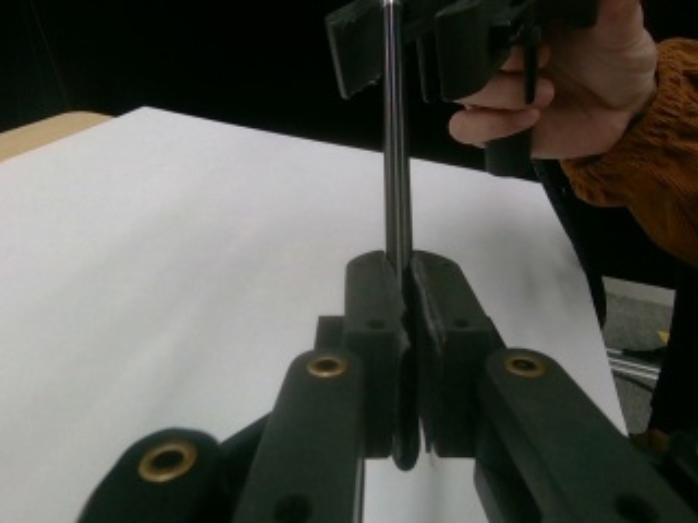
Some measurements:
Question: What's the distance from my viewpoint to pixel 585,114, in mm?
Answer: 263 millimeters

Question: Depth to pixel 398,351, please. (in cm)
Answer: 8.0 centimeters

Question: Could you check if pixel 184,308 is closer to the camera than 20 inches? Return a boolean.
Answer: true

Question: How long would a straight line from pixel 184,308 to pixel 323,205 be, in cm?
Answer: 16.9 centimeters

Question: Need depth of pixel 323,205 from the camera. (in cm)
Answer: 41.0 centimeters

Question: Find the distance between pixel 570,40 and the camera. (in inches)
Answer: 9.1 inches

